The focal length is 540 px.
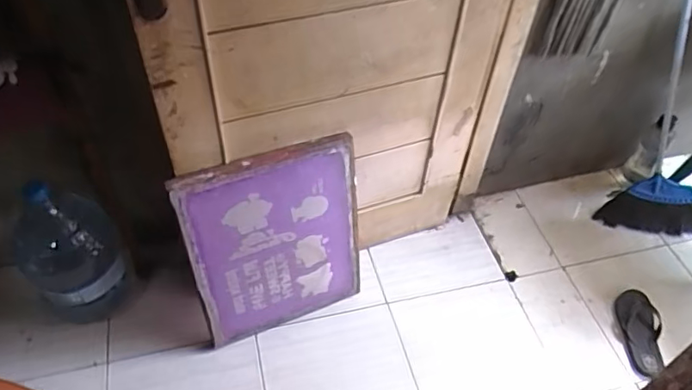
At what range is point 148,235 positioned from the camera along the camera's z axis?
1.537 m

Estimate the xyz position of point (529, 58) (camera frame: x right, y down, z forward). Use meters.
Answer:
(0.499, -0.369, 1.463)

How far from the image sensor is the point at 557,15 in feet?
4.418

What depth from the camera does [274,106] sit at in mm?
1181

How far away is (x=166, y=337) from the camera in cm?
153.5

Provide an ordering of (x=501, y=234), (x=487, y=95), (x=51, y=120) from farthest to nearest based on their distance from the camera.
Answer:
(x=501, y=234) > (x=487, y=95) > (x=51, y=120)

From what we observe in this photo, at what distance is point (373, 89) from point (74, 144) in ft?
2.259

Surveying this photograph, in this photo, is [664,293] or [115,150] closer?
[115,150]

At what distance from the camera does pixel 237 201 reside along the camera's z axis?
4.141 ft

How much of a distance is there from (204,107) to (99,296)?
71.3cm

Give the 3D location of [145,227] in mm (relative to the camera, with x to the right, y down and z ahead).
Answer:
(-558, 91, 1506)

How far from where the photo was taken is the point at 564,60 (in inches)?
59.30

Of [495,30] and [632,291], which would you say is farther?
[632,291]

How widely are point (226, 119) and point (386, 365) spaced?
0.828 meters

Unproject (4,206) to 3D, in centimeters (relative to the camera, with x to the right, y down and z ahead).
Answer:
(-81.2, 2.7, 129.2)

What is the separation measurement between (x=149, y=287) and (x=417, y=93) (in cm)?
91.4

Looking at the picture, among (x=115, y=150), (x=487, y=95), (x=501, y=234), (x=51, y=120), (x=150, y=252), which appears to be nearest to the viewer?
(x=51, y=120)

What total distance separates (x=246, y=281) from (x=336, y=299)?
315 mm

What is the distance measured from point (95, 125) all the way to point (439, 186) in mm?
979

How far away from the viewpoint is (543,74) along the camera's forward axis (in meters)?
1.535

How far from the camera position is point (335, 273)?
5.080 ft

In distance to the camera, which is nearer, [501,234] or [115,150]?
[115,150]

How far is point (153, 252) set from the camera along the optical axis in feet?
5.264
